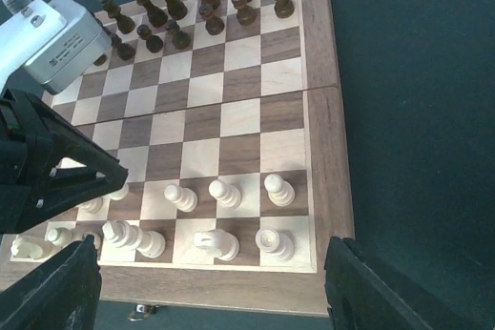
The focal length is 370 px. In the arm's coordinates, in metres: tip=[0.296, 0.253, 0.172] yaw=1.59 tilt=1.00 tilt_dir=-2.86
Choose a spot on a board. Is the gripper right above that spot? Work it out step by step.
Board: at (222, 109)
Going straight down, the gripper lands at: (307, 298)
Offset right in the image ≈ -0.046 m
Offset up in the image ≈ 0.134 m
Image right, in the arm's axes = (cos(yaw), sin(yaw)) = (cos(1.59), sin(1.59)) = (-0.019, 1.000)
Image up, in the arm's axes = (-sin(yaw), cos(yaw)) = (-1.000, -0.019)
Move = offset right · image right + offset up · image up = -0.046 · (-0.019, 1.000) + 0.134 · (-1.000, -0.019) = (-0.133, -0.049) m
Goal = tip + move = (0.296, 0.253) + (-0.133, -0.049) = (0.163, 0.204) m
Distance to move = √((-0.133)² + (-0.049)²) = 0.142 m
Lined up (within 0.02 m)? 0.142 ≥ 0.02, so no
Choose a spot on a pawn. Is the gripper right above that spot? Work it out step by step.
Pawn: at (215, 24)
Going straight down, the gripper lands at: (307, 298)
Offset right in the image ≈ -0.048 m
Offset up in the image ≈ 0.212 m
Image right, in the arm's axes = (cos(yaw), sin(yaw)) = (cos(1.59), sin(1.59)) = (-0.019, 1.000)
Image up, in the arm's axes = (-sin(yaw), cos(yaw)) = (-1.000, -0.019)
Move = offset right · image right + offset up · image up = -0.048 · (-0.019, 1.000) + 0.212 · (-1.000, -0.019) = (-0.211, -0.052) m
Goal = tip + move = (0.296, 0.253) + (-0.211, -0.052) = (0.085, 0.201) m
Distance to move = √((-0.211)² + (-0.052)²) = 0.217 m
Lined up (within 0.02 m)? 0.217 ≥ 0.02, so no
